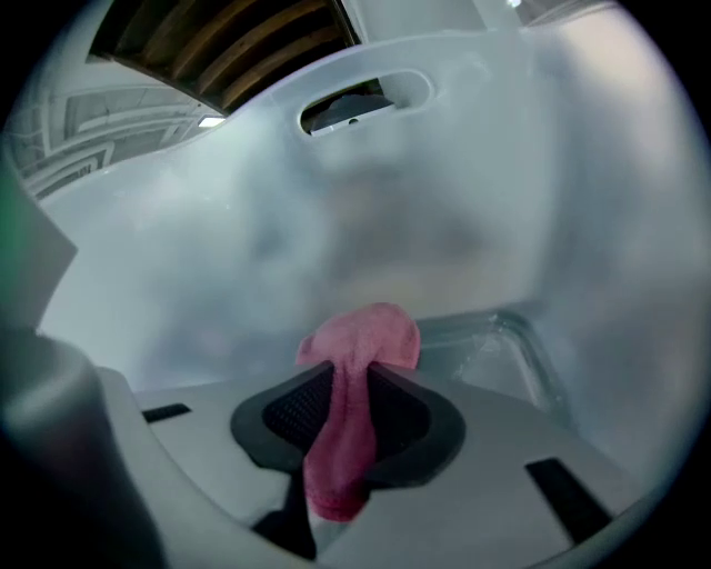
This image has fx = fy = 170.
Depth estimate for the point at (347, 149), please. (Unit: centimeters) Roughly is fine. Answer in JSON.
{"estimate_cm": 69}

